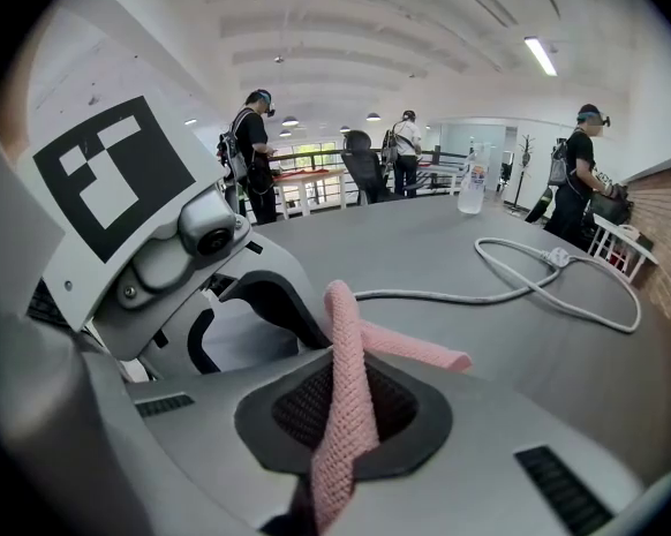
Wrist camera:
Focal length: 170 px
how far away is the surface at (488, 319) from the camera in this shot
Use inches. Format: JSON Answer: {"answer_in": 6}
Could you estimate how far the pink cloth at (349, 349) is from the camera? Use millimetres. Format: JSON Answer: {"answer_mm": 88}
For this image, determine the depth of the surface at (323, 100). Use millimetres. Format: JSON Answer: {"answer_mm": 3480}
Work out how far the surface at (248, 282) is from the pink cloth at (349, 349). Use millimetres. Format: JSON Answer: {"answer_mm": 74}
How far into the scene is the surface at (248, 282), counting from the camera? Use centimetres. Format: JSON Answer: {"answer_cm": 11}
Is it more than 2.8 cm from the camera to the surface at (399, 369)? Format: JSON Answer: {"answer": true}
